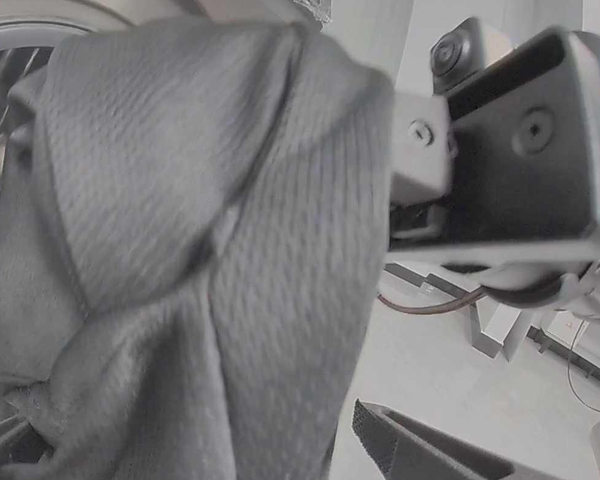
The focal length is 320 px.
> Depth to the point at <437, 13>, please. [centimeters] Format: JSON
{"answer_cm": 222.5}
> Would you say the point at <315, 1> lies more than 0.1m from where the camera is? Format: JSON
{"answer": true}
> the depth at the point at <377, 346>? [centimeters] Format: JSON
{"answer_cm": 132.6}
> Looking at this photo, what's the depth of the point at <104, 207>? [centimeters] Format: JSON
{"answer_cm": 5.3}
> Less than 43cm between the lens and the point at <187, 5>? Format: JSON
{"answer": true}
